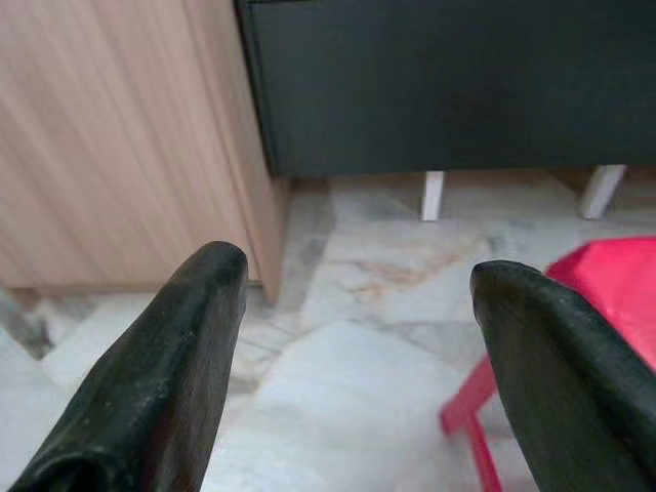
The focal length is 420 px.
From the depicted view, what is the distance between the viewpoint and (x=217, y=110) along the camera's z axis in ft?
1.876

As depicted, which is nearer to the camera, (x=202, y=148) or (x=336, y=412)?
(x=202, y=148)

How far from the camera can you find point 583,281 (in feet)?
1.143

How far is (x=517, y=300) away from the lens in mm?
83

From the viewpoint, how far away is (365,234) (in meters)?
1.035

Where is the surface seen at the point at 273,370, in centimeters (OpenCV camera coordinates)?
(-10.5, 23.9, 78.9)

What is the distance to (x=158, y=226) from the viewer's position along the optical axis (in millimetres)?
729

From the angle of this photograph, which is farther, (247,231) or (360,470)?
(247,231)

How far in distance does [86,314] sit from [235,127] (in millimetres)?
578

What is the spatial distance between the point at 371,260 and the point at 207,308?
0.904 m

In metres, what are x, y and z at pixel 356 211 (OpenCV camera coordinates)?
(0.071, -0.085, 1.098)

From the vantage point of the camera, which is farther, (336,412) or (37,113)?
(336,412)

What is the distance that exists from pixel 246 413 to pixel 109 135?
50.3 cm

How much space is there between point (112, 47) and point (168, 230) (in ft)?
1.027

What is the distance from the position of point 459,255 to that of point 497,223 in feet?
0.498

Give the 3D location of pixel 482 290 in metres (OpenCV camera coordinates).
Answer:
(0.037, 0.011, 0.100)

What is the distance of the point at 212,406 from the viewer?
77 mm

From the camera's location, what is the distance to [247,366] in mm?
797

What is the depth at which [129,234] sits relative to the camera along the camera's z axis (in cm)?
74.6

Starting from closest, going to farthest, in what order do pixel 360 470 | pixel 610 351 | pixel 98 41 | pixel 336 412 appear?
1. pixel 610 351
2. pixel 98 41
3. pixel 360 470
4. pixel 336 412

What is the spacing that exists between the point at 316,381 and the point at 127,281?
1.407 feet

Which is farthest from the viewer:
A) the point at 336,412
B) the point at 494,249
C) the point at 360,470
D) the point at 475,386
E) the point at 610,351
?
the point at 494,249

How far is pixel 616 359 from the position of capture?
6.1cm
